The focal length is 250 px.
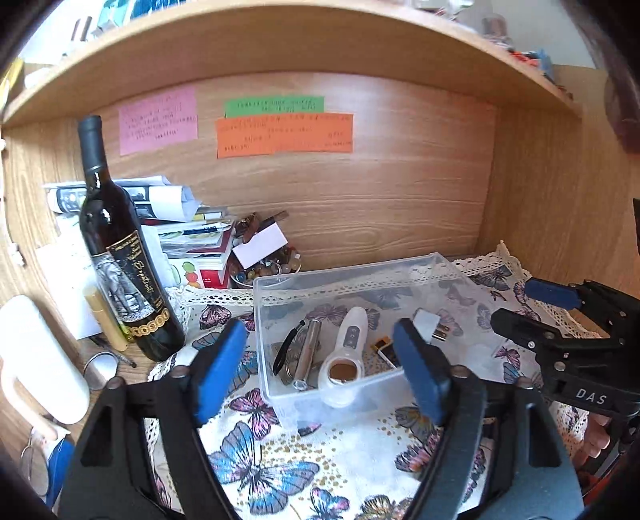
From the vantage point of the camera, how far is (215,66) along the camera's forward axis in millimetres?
208

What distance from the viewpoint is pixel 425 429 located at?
0.175 meters

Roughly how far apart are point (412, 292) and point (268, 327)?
0.734ft

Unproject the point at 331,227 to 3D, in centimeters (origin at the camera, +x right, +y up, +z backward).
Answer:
(1.8, 5.3, -41.5)

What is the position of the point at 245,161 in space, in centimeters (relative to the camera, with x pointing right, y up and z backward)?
(-11.3, 14.5, -33.7)

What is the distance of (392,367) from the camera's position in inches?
9.57

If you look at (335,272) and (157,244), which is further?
(335,272)

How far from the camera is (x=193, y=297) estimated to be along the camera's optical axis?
29.0 cm

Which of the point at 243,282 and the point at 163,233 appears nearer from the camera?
the point at 163,233

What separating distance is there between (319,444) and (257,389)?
0.084 metres

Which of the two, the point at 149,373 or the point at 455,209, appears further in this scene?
the point at 455,209

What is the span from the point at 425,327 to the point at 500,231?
32.2cm

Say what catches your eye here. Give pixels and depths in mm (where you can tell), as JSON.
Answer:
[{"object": "clear plastic box", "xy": [276, 395]}, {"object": "dark wine bottle", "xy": [120, 259], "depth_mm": 179}, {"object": "white plug adapter", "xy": [428, 322], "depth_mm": 261}, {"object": "silver flashlight", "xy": [308, 354], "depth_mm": 250}]

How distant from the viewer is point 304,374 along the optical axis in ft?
0.744

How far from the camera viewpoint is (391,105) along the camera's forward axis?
327 millimetres

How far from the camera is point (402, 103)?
0.328 meters

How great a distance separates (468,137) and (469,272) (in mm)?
260

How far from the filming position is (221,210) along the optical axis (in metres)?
0.340
